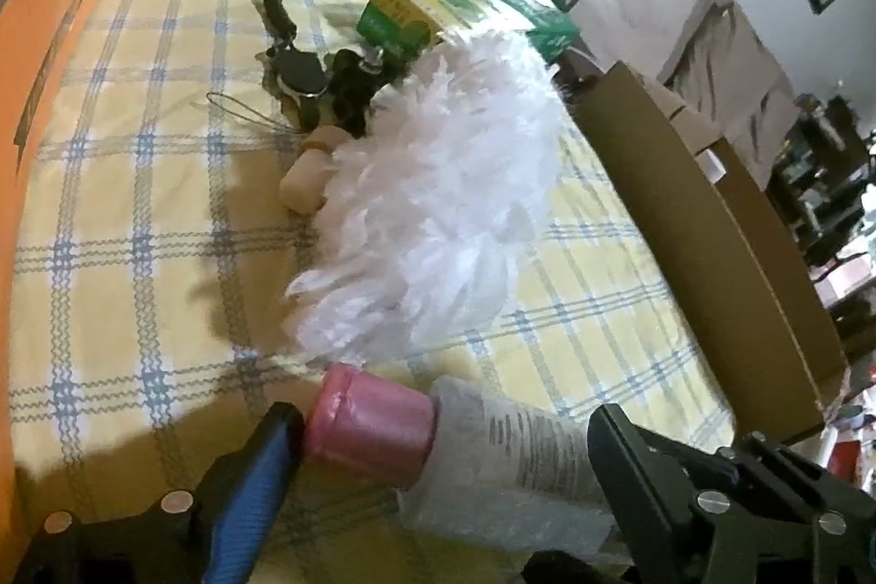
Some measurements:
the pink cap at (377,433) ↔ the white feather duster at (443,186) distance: 6.5 centimetres
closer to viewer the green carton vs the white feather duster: the white feather duster
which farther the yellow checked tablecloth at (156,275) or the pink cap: the yellow checked tablecloth
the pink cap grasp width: 3.0 centimetres
